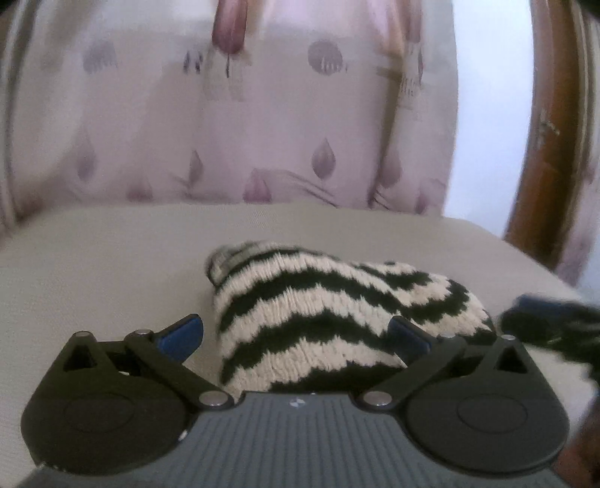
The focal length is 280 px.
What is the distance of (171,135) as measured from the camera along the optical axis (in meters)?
0.464

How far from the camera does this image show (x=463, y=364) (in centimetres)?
7.6

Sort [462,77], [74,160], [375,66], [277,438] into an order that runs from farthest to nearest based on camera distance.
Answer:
[462,77], [375,66], [74,160], [277,438]

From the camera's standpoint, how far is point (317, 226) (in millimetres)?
527

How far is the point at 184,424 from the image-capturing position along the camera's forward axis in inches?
1.94

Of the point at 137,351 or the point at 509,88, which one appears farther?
the point at 509,88

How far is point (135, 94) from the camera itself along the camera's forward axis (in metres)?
0.396

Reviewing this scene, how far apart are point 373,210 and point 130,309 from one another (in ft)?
1.823

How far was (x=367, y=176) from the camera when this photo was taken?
0.637 m

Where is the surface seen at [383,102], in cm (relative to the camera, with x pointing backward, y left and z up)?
(-54.3, -19.1, 33.9)

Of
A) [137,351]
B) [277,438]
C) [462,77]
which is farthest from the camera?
[462,77]

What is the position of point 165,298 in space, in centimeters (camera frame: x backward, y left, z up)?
(-30.7, 16.3, -5.7)

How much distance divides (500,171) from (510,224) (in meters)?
0.276

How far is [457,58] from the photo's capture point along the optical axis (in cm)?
53.2

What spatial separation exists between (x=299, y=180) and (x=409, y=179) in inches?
11.13

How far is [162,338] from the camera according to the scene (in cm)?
9.3

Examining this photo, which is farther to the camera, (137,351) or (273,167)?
(273,167)

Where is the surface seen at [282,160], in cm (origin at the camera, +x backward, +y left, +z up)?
(-56.5, 3.6, 19.3)

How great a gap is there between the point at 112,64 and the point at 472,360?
2.045 ft

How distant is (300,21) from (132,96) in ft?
1.154

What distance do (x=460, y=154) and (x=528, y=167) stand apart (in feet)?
1.499

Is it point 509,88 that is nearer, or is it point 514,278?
point 514,278

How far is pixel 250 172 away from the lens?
21.90 inches
